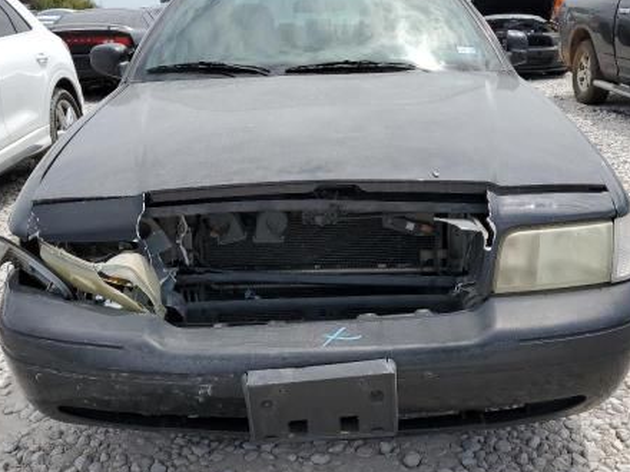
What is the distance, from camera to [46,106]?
5617 millimetres

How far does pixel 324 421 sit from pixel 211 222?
0.72 metres

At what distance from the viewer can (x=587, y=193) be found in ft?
6.59

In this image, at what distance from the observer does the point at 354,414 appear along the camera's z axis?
1807mm

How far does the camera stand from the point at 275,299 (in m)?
2.09

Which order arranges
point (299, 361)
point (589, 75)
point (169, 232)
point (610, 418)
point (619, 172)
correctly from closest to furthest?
point (299, 361) < point (169, 232) < point (610, 418) < point (619, 172) < point (589, 75)

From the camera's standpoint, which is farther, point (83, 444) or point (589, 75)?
point (589, 75)

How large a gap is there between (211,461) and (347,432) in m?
0.73

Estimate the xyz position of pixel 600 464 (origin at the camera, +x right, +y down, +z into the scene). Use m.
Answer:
(0.89, 0.71, 2.33)

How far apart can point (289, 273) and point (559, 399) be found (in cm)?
81

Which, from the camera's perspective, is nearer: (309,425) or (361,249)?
(309,425)

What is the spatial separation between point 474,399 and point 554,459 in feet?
2.19

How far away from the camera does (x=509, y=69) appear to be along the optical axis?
3155 millimetres

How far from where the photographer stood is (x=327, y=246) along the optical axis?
2201 mm

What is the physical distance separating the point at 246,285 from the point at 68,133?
0.92m

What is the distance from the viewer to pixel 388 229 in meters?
2.18

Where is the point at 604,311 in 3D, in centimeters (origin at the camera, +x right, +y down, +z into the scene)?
(74, 19, 189)

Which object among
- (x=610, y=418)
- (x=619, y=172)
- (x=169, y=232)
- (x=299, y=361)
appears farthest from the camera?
(x=619, y=172)

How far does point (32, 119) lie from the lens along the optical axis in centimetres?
538

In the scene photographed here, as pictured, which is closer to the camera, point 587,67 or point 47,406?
point 47,406

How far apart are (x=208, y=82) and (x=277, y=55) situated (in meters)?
0.34

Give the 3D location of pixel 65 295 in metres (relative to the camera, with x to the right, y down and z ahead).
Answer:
(-0.66, 0.16, 1.99)

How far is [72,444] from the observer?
8.27 feet
